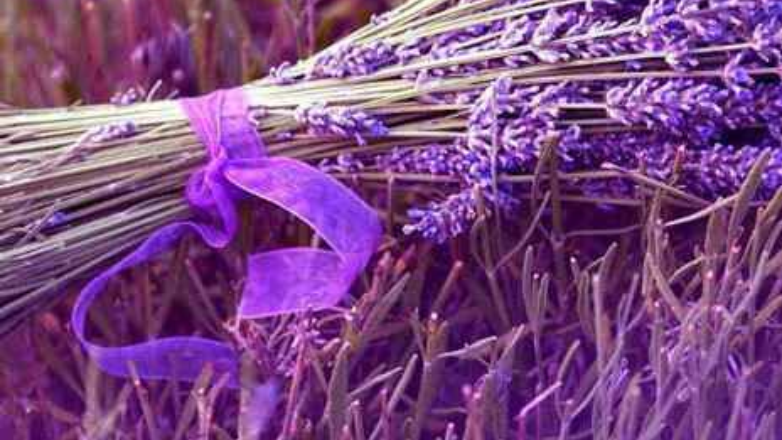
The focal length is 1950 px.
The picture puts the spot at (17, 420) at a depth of 21.2 in.
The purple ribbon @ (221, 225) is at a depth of 21.8 in.
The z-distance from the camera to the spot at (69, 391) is 22.6 in.
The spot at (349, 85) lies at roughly 21.2 in from the camera.
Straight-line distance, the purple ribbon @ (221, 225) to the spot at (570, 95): 4.3 in.
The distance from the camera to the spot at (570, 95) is 20.8 in.
